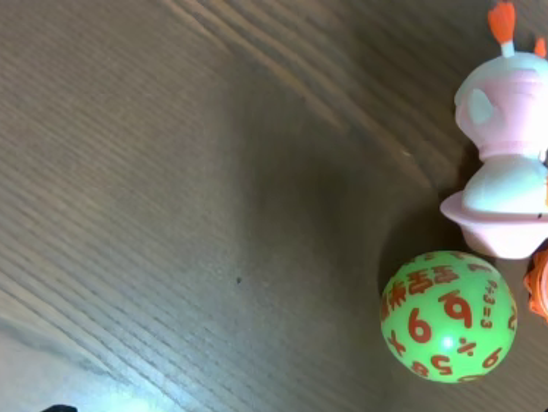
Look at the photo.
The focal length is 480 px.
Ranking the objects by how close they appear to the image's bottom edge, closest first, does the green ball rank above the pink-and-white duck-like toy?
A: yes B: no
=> A
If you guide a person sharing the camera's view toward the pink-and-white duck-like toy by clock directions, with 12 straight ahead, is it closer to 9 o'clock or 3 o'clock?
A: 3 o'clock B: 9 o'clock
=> A
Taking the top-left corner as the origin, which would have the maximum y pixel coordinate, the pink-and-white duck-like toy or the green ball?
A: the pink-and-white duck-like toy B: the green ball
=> B
